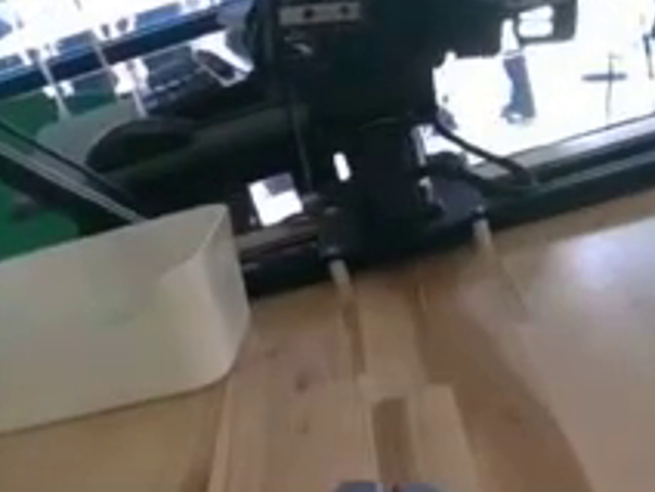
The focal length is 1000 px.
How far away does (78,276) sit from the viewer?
0.74 meters

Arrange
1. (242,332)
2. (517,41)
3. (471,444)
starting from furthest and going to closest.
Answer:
(242,332) > (517,41) > (471,444)

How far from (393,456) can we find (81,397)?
0.789 feet

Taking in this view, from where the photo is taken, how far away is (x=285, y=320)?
697 mm

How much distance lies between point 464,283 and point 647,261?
11.6cm

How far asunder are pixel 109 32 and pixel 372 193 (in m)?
3.20

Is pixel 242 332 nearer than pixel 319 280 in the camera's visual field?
Yes

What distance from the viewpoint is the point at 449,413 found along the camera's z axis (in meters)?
0.51

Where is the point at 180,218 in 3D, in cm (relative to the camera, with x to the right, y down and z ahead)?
(-10.5, -1.8, 71.9)

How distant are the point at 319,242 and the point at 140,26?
315.8cm

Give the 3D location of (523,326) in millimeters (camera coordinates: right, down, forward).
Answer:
(112, 47, 577)

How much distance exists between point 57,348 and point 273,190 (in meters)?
0.31

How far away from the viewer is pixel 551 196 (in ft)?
2.44

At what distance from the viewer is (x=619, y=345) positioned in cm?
52.4

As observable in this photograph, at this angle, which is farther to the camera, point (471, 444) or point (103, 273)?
point (103, 273)

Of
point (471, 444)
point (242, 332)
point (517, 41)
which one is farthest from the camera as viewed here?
point (242, 332)

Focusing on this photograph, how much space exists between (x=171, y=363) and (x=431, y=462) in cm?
21.1

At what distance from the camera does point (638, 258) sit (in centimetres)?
62.4

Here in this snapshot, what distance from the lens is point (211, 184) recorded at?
0.89m

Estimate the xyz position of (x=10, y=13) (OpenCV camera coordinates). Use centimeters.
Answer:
(-116.3, -84.1, 375.0)

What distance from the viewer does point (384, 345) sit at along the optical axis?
0.61 m

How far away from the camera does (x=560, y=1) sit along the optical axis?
590 millimetres

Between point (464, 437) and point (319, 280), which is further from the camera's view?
point (319, 280)
